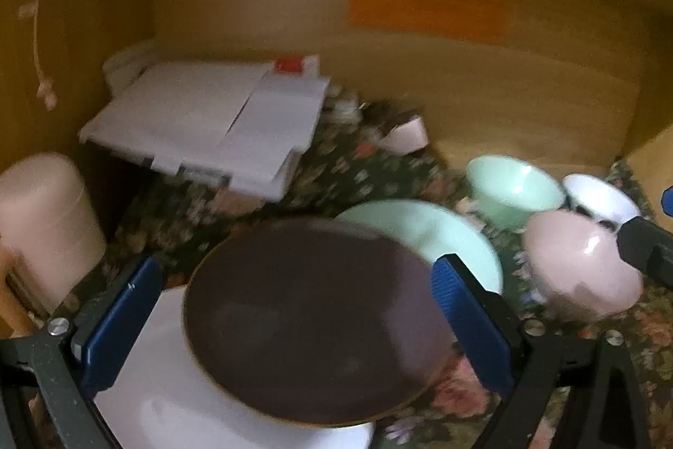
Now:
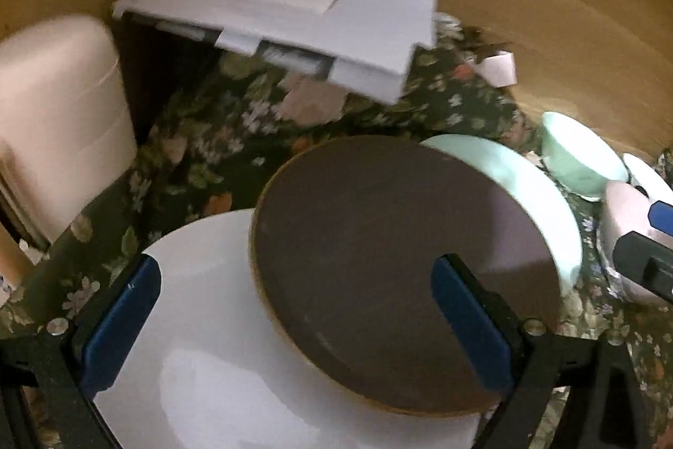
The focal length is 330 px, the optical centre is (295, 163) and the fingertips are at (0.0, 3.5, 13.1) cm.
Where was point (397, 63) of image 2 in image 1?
[278, 170]
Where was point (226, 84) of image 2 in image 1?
[170, 189]
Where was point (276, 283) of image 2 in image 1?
[207, 348]
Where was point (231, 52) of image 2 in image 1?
[162, 173]
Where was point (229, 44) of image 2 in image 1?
[160, 166]
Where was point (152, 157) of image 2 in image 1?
[118, 250]
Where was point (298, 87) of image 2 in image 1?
[221, 190]
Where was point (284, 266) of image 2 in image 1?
[212, 333]
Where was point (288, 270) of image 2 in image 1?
[216, 335]
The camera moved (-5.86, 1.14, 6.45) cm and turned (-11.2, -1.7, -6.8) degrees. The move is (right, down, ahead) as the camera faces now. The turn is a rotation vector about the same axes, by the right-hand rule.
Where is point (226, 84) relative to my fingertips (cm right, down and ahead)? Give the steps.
Same point in image 1: (170, 189)
Lens distortion: too large to triangulate
Depth by eye ≈ 24.0 cm
Right of the camera ≈ -5.2 cm
Down from the camera ≈ -6.0 cm
Offset = (right, down, depth) - fingertips = (-5.2, -6.0, 24.0) - (0.0, 3.5, 13.1) = (-5.2, -9.5, 10.9) cm
Would closing now pinch that exact spot? no
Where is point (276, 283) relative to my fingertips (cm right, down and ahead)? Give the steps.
Same point in image 1: (207, 348)
Lens distortion: too large to triangulate
Depth by eye ≈ 14.0 cm
Right of the camera ≈ -0.8 cm
Down from the camera ≈ 5.3 cm
Offset = (right, down, depth) - fingertips = (-0.8, 5.3, 14.0) - (0.0, 3.5, 13.1) = (-0.8, 1.8, 0.9) cm
Would closing now pinch that exact spot? no
